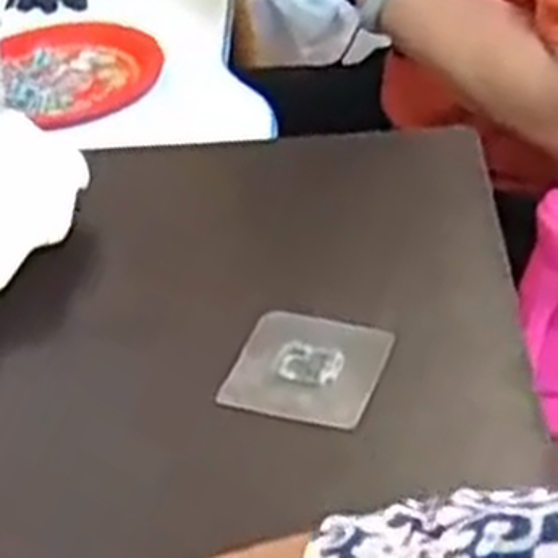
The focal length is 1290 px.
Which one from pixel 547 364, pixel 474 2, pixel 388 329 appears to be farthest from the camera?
pixel 547 364

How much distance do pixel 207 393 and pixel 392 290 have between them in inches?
4.02

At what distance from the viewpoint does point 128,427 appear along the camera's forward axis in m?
0.530

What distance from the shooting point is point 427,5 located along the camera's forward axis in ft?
2.710

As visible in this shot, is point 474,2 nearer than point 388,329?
No

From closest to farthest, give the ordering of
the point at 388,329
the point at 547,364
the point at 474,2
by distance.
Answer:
1. the point at 388,329
2. the point at 474,2
3. the point at 547,364

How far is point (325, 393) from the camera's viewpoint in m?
0.520

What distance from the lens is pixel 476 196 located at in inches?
24.46

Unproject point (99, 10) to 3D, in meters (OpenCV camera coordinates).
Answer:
(-0.153, -0.230, 1.081)

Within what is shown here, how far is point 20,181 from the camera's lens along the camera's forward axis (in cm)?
63.5

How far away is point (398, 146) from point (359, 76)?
1.843ft

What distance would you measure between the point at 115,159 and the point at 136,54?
0.352 meters

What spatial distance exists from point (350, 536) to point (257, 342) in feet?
0.695

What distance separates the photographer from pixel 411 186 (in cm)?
63.8

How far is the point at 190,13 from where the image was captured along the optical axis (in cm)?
107.1

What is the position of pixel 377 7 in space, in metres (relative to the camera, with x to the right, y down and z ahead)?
(0.068, -0.186, 0.880)

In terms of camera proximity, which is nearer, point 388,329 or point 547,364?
point 388,329

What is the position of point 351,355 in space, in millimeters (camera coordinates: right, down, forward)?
(29, 31, 536)

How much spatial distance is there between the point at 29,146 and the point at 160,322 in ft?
0.524

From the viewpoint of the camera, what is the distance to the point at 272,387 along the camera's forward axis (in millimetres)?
528

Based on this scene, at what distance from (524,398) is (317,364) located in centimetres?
8.2

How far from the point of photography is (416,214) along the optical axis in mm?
620
